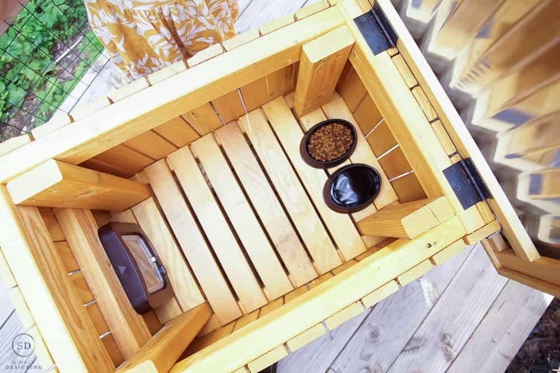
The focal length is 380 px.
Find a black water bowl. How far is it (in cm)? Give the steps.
Position in the image: (351, 188)
Opposite edges: (325, 202), (379, 174)
Apparent span = sqrt((379 - 325)^2 + (202 - 174)^2) = 61 px
Real span: about 15.1 cm
Depth = focal length * real span / apparent span = 380 * 15.1 / 61 = 94.1 cm
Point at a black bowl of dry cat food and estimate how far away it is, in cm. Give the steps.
Position in the image: (328, 143)
Opposite edges: (302, 157), (355, 128)
Apparent span = sqrt((355 - 302)^2 + (157 - 128)^2) = 60 px
Real span: about 15.0 cm
Depth = focal length * real span / apparent span = 380 * 15.0 / 60 = 95.0 cm
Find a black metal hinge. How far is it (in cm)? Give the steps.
Position in the image: (466, 183)
Opposite edges: (455, 164), (478, 202)
Apparent span = sqrt((478 - 455)^2 + (202 - 164)^2) = 44 px
Real span: about 8.1 cm
Depth = focal length * real span / apparent span = 380 * 8.1 / 44 = 70.0 cm
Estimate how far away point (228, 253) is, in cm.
93.4
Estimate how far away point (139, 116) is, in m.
0.688
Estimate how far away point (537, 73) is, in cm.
56.0
